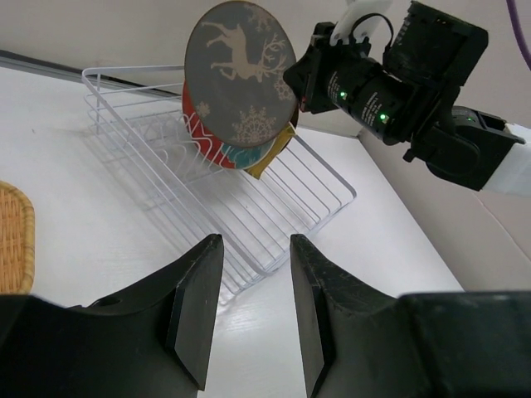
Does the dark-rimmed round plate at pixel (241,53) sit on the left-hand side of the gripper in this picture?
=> yes
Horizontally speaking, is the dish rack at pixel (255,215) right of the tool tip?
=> no
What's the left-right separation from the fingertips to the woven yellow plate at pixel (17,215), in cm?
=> left: 29.1 cm
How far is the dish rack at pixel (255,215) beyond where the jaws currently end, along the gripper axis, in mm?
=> approx. 278 mm
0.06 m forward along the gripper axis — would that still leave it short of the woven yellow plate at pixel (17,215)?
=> yes
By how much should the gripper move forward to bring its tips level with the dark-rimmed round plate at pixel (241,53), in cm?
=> approx. 39.5 cm
